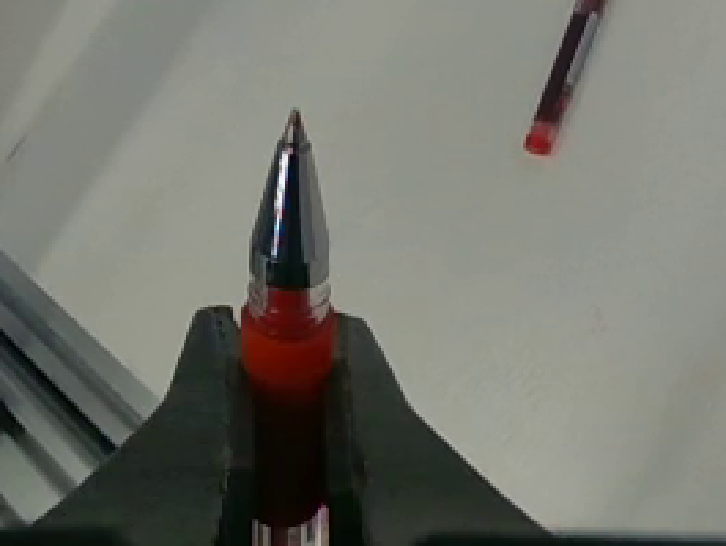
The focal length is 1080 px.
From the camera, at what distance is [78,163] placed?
0.52 m

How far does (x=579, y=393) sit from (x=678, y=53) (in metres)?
0.13

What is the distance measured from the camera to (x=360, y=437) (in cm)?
9.9

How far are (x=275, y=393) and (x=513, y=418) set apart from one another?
0.29 metres

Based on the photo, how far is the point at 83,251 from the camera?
0.50m

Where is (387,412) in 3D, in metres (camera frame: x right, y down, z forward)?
(0.002, 0.014, 0.107)

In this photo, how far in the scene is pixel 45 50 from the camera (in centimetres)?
54.6

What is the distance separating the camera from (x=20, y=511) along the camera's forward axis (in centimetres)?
48.4

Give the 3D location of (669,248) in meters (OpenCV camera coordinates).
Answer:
(0.107, -0.009, 0.383)

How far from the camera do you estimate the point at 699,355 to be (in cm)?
37.1

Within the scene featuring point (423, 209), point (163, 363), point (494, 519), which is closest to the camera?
point (494, 519)

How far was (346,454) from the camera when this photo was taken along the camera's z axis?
9.7 centimetres

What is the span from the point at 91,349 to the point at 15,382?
0.04 meters

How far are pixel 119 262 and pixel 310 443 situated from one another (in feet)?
1.28

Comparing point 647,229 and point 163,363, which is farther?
point 163,363

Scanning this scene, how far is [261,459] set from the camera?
11.8 centimetres

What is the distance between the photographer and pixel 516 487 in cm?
38.9

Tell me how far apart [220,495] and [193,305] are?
0.39 meters

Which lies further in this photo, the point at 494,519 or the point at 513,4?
the point at 513,4

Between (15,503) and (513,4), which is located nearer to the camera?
(513,4)

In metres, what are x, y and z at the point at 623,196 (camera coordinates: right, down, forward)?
(0.094, -0.028, 0.395)

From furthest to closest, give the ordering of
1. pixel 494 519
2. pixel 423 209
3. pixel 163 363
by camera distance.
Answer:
pixel 163 363, pixel 423 209, pixel 494 519

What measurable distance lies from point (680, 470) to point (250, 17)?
271 millimetres
